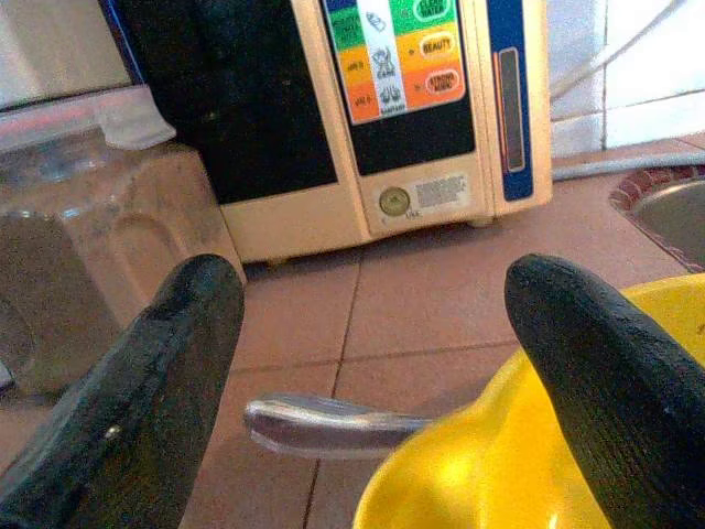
**Where along the depth axis is the surface at 50,248, counting from the camera, in cm?**
The surface at 50,248 sits 18.8 centimeters from the camera.

**What is the distance between the surface at 46,97 and the surface at 597,470, measured point to point, in cm?**
distance from the surface at 46,97 to the surface at 597,470 is roughly 24.3 centimeters

**distance camera the surface at 125,49
Report lengths in cm.**
Seen from the camera, the surface at 125,49 lies at a depth of 24.5 centimeters.

**What depth would a depth sensor at the camera report for the surface at 485,266, in cm?**
Along the camera's viewing axis, the surface at 485,266 is 26.9 centimeters out.

